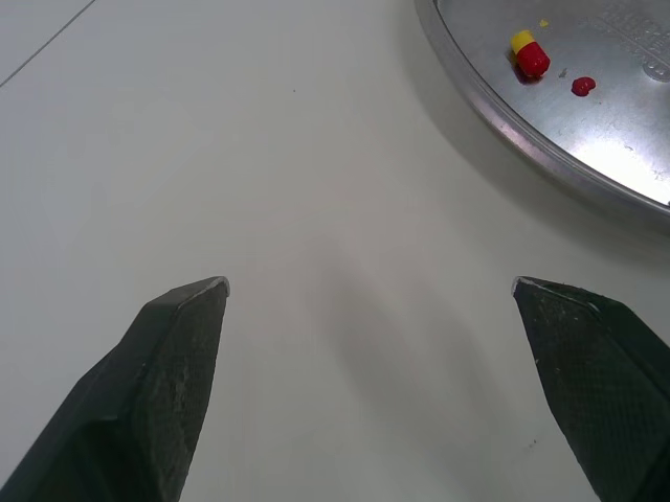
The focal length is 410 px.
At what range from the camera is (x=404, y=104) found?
6.76 inches

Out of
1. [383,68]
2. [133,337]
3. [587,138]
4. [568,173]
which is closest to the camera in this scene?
[133,337]

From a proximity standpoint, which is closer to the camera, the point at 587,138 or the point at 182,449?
the point at 182,449

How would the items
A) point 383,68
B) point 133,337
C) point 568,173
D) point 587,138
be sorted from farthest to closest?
1. point 383,68
2. point 587,138
3. point 568,173
4. point 133,337

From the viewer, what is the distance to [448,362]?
0.442 ft

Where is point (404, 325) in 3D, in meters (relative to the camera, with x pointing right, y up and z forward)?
(0.023, -0.027, 0.144)

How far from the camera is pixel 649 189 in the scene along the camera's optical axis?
0.132 metres

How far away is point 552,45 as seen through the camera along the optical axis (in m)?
0.162

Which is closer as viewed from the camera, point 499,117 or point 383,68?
point 499,117

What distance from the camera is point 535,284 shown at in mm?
92

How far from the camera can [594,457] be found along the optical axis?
71mm

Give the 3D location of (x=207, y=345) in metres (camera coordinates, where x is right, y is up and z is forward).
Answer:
(-0.027, -0.020, 0.086)

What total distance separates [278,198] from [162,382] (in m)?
0.120

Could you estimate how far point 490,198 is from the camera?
0.499ft

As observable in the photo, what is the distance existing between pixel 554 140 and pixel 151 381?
14.7 cm

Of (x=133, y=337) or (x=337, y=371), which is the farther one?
(x=337, y=371)

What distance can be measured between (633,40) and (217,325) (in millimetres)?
177

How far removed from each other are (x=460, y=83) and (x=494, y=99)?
14 mm

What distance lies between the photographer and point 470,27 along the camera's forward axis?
0.558 ft

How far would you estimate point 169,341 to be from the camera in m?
0.066

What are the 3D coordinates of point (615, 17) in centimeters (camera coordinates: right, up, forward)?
(10.5, 8.7, 15.5)

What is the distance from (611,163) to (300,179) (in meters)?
0.114
